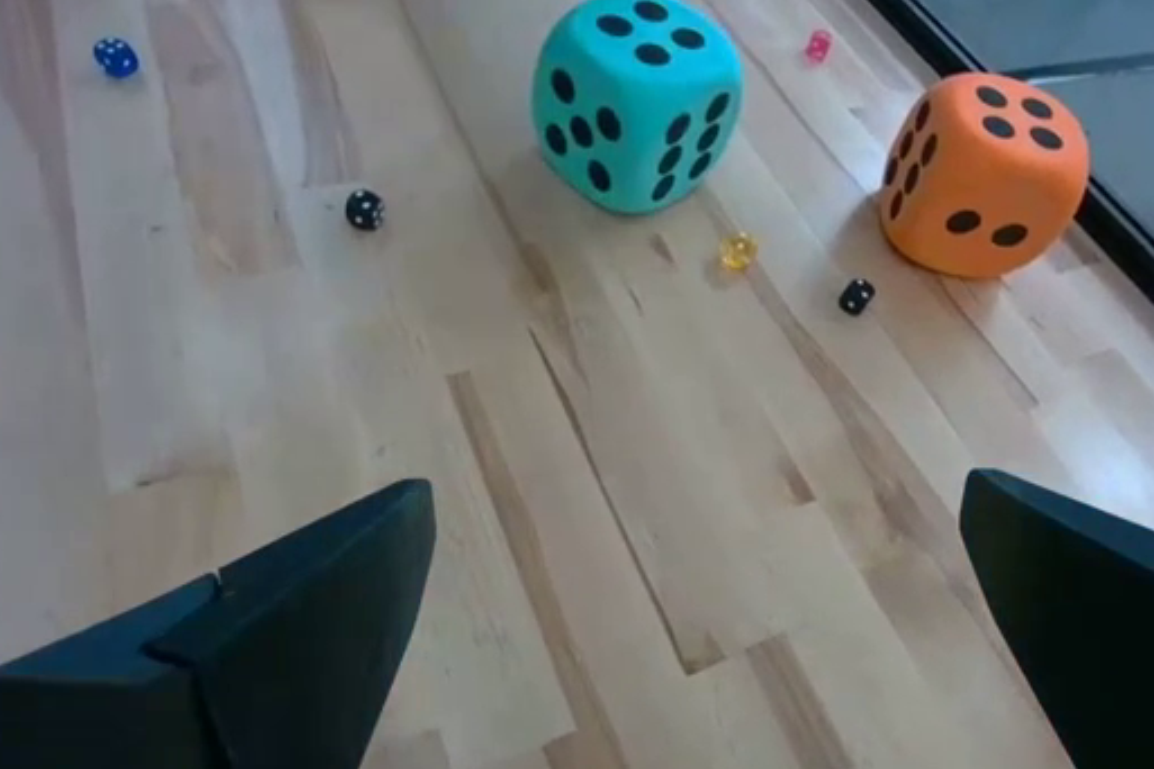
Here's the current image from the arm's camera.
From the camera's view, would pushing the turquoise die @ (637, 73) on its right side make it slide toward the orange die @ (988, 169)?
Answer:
no
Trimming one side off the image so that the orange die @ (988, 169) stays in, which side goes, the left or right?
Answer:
left
